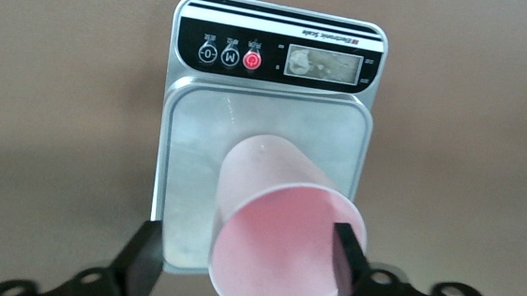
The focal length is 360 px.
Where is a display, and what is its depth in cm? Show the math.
Position in the image: (320, 62)
Edges: (287, 59), (358, 71)
Apparent size = √((358 - 287)² + (71 - 59)²) = 72 px
Physical size ≈ 5.3 cm
Distance = focal length × physical size / apparent size = 360 × 5.3 / 72 = 26.5 cm
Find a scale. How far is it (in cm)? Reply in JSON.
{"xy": [265, 114], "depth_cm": 24.4}
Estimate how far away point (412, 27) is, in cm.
27.7
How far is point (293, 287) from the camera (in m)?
0.190
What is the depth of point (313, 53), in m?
0.248
